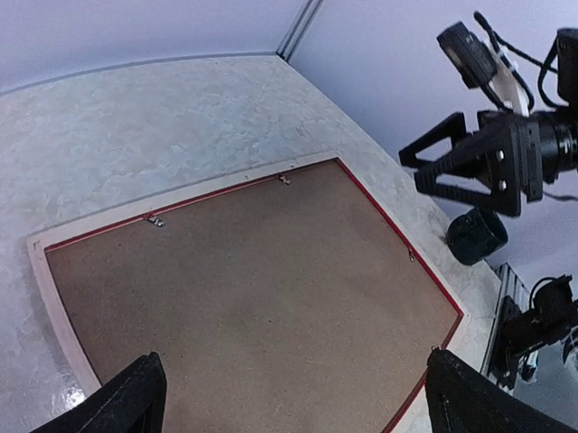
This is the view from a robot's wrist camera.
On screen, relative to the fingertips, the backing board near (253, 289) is higher.
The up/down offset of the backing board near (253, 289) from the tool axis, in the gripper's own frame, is 10 centimeters down.
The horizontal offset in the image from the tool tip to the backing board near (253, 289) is 3 centimeters to the left.
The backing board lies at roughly 29 centimeters from the camera.
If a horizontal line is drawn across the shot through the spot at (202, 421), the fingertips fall above it.
